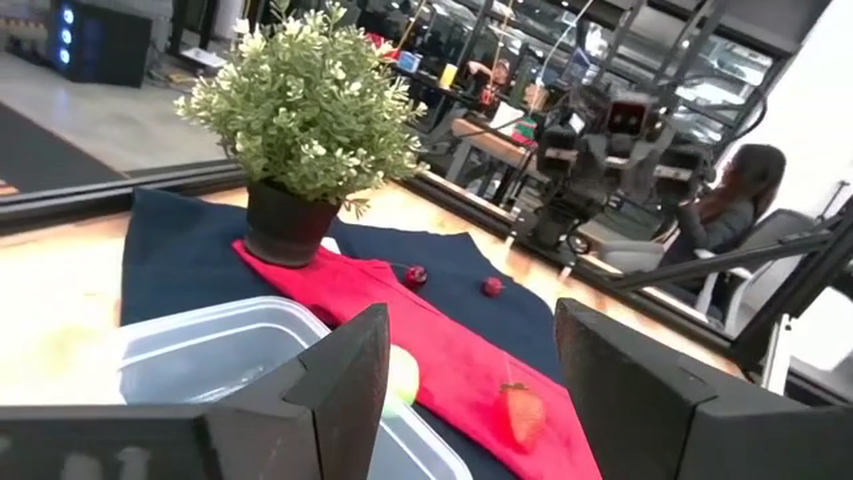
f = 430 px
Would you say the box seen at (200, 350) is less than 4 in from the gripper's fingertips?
no

